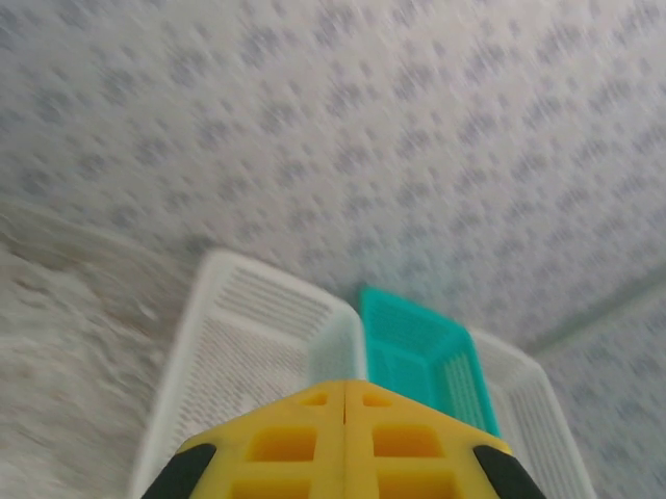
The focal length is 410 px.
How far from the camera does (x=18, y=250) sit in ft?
1.699

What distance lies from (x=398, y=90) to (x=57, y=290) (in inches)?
19.60

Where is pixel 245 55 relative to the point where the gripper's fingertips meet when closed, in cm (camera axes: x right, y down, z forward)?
(-10.7, -25.6, 36.8)

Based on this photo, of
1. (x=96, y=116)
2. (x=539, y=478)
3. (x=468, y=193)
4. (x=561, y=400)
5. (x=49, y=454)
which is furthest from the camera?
(x=561, y=400)

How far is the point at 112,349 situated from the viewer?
50.9 centimetres

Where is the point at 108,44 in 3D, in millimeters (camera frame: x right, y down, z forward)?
(-251, -225, 441)

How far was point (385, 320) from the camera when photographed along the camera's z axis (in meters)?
0.773

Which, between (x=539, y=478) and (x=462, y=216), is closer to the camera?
(x=462, y=216)

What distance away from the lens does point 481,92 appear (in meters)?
0.512

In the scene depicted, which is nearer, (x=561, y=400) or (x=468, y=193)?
(x=468, y=193)

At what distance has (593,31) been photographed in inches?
18.51

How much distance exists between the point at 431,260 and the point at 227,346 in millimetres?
373

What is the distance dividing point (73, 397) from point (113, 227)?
26.3cm

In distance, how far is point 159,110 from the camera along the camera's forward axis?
49.7 centimetres

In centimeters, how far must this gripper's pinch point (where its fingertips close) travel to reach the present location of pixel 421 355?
78.3

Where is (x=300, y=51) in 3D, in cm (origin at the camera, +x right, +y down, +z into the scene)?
(-4.3, -22.6, 46.2)

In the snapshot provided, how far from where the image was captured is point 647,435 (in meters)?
0.727

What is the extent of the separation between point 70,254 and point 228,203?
8.82 inches

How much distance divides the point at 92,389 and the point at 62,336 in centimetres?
7.6

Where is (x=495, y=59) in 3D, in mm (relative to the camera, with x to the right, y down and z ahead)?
(189, -228, 485)

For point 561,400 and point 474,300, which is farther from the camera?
point 561,400

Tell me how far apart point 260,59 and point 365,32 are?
123 mm

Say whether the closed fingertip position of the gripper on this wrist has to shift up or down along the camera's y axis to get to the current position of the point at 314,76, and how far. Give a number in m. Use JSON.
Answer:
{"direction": "up", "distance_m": 0.242}

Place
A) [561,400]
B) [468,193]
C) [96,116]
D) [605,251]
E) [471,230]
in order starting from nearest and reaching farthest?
[96,116] < [468,193] < [471,230] < [605,251] < [561,400]

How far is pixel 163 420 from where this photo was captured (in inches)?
15.54

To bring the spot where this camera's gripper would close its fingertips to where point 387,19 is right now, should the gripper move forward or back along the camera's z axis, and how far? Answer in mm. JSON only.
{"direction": "forward", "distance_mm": 352}

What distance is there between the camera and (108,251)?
0.593 meters
